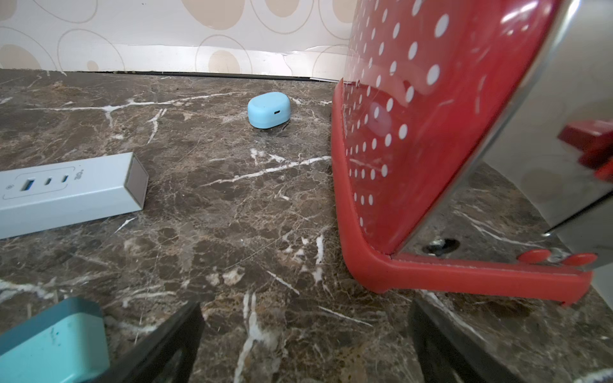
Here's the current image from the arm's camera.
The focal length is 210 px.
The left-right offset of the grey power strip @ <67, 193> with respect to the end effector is 19 cm left.
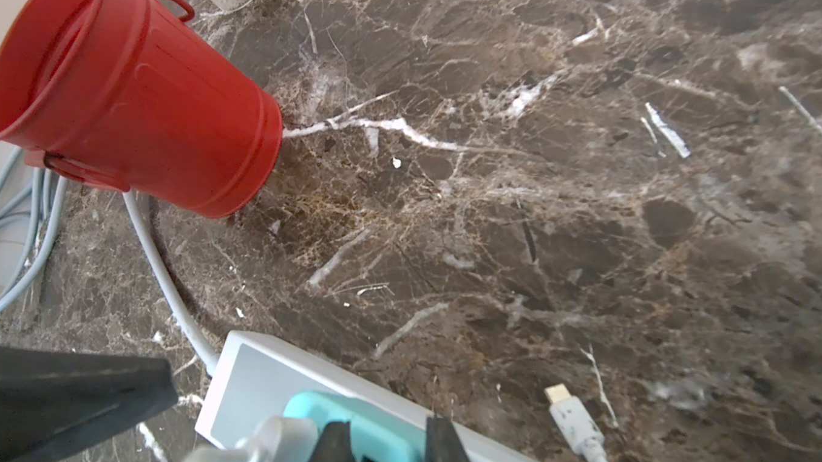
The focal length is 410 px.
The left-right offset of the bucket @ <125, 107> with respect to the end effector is 12 cm left.
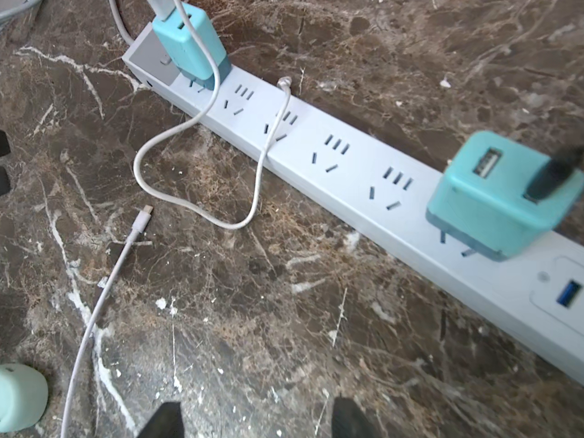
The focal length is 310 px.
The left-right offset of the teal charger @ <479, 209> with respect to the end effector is 9 cm right.
